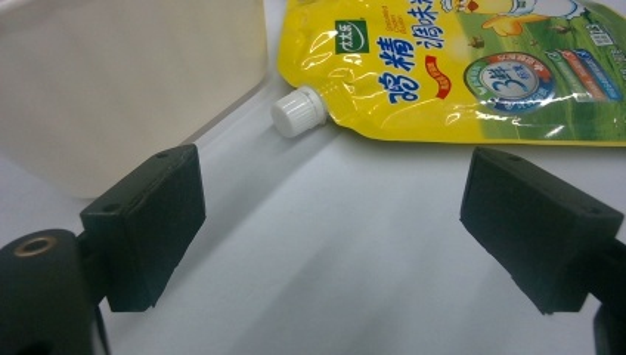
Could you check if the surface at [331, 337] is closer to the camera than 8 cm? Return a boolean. False
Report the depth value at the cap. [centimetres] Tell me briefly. Close to 15.6 cm.
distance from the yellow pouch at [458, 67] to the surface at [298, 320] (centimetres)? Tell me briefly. 15.2 cm
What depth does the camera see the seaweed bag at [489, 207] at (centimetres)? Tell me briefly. I can't see the seaweed bag here.
